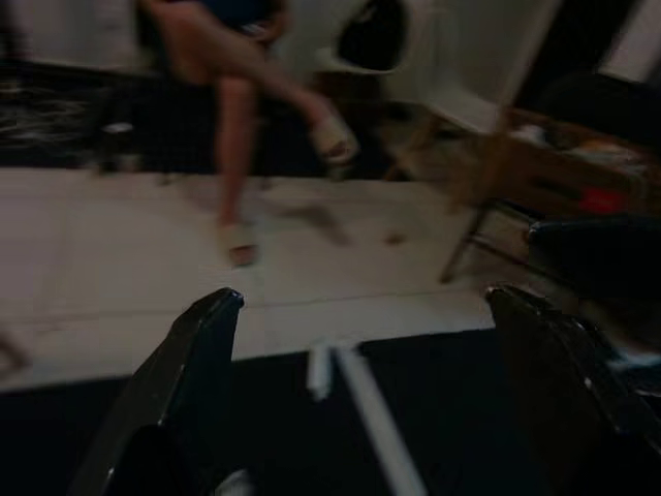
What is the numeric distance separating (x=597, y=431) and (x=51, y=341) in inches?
43.88

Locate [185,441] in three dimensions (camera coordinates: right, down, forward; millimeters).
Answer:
(-25, 33, 70)

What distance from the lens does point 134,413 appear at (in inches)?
2.61

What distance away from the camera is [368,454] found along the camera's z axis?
888mm

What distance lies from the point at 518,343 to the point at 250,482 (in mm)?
852

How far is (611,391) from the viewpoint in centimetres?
6.9

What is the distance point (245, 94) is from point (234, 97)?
0.030m

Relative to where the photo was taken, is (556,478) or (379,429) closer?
(556,478)

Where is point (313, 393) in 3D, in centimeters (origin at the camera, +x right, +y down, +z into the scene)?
(-5.0, 34.1, 96.2)

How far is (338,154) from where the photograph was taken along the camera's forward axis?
4.072 ft

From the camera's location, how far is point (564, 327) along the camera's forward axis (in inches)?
3.28

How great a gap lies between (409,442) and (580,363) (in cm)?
95.4

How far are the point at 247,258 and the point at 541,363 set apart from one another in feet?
3.992

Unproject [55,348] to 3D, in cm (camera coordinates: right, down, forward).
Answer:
(-62.2, 23.0, 91.8)

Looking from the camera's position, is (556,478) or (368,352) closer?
(556,478)

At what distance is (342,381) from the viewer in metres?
1.002

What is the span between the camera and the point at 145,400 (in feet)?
0.223

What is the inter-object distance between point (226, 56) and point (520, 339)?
3.926ft

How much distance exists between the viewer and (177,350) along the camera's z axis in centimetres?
7.7

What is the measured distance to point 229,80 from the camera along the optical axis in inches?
45.74

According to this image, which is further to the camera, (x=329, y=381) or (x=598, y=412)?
(x=329, y=381)
